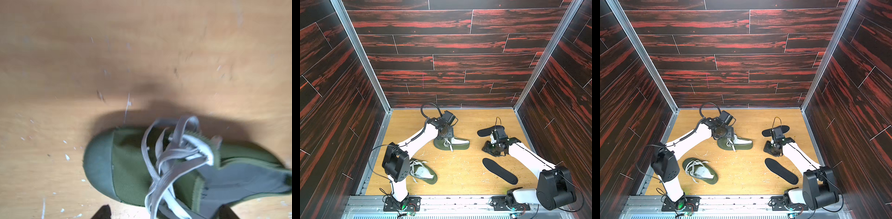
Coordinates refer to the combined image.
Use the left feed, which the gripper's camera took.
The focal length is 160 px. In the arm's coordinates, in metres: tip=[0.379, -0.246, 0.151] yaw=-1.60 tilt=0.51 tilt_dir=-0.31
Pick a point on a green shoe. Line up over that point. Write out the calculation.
Green shoe: at (133, 169)
Going straight down, the gripper lands at: (151, 179)
Gap right in the picture: about -0.017 m
Gap up in the picture: about 0.002 m
Picture right, in the arm's axes = (cos(yaw), sin(yaw)) = (cos(-1.60), sin(-1.60)) = (-0.029, -1.000)
Picture up, in the arm's axes = (-sin(yaw), cos(yaw)) = (1.000, -0.029)
Move = gap right * picture right + gap up * picture up = -0.017 * (-0.029, -1.000) + 0.002 * (1.000, -0.029) = (0.002, 0.017) m
Target = tip + move = (0.379, -0.246) + (0.002, 0.017) = (0.381, -0.229) m
Distance to move = sqrt(0.002^2 + 0.017^2) = 0.017 m
Lined up to begin with (within 0.02 m)? 0.017 < 0.02, so yes
